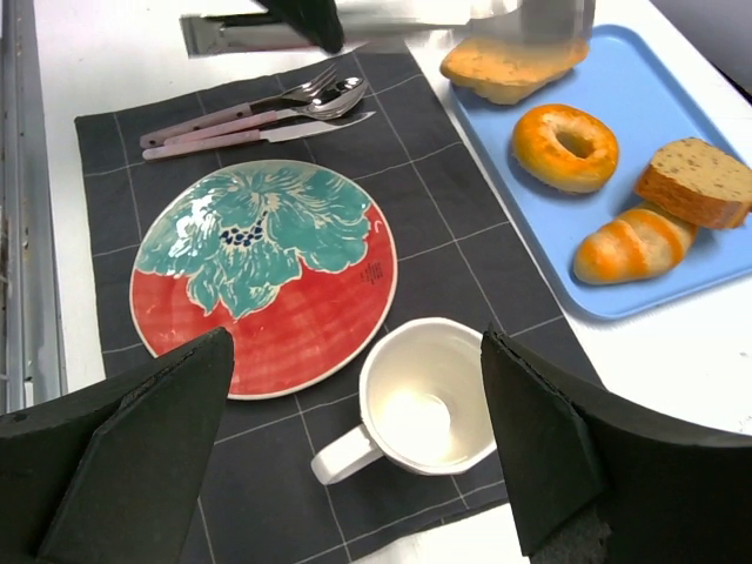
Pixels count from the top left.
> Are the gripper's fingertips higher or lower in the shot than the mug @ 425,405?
higher
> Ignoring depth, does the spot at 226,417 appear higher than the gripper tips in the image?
nope
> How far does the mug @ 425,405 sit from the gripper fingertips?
20.0 centimeters
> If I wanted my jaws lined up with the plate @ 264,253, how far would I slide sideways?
left by 9.2 centimeters
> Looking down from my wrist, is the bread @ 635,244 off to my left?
nope
